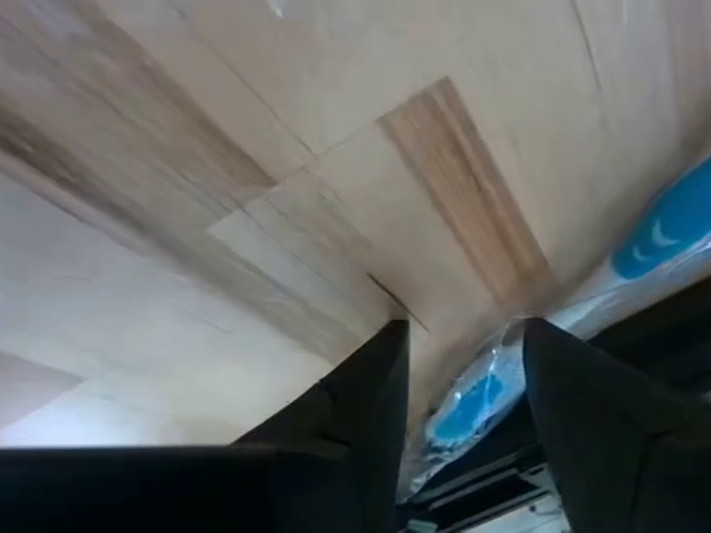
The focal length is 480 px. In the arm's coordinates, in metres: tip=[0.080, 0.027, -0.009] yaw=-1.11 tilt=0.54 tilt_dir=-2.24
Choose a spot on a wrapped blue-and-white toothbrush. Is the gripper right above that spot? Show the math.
Wrapped blue-and-white toothbrush: pixel (479, 403)
Going straight down, the gripper lands at: (466, 319)
Offset right in the image: about 0.003 m
Offset up in the image: about -0.026 m
Image right, in the arm's axes = (cos(yaw), sin(yaw)) = (cos(-1.11), sin(-1.11)) = (0.445, -0.896)
Image up, in the arm's axes = (-sin(yaw), cos(yaw)) = (0.896, 0.445)
Move = offset right * image right + offset up * image up = 0.003 * (0.445, -0.896) + (-0.026) * (0.896, 0.445) = (-0.022, -0.014) m
Target = tip + move = (0.080, 0.027) + (-0.022, -0.014) = (0.058, 0.013) m
Length of the move = sqrt((-0.022)^2 + (-0.014)^2) = 0.026 m
Lined up (within 0.02 m)? 0.026 >= 0.02, so no
